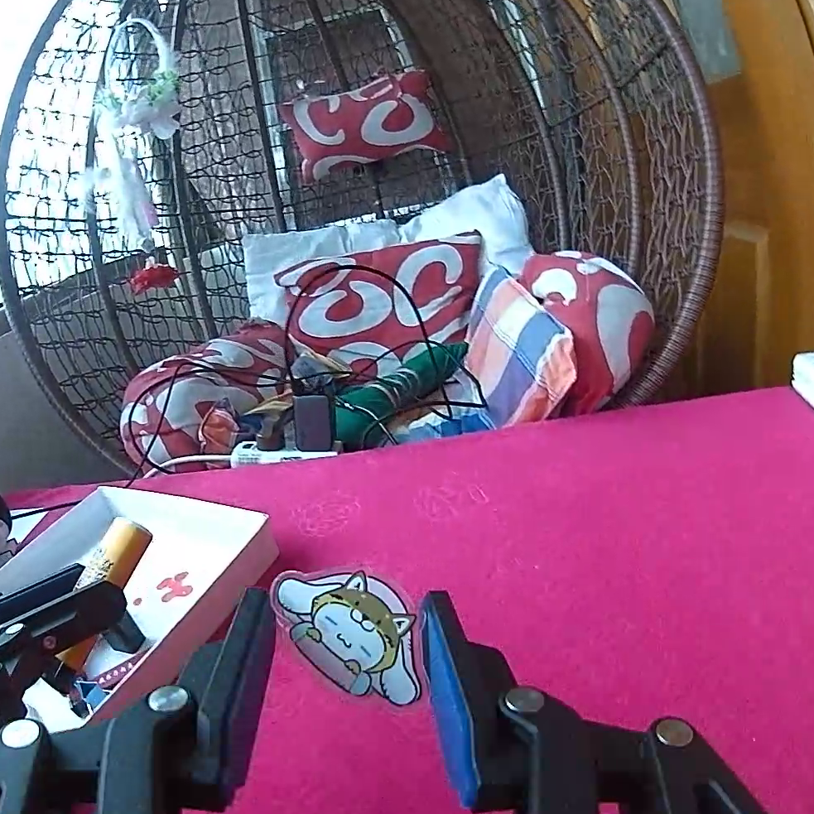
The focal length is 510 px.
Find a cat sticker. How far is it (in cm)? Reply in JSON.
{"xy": [352, 631], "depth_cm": 10.9}
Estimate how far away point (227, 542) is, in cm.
43.3
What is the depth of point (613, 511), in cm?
34.2
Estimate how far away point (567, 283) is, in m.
0.474
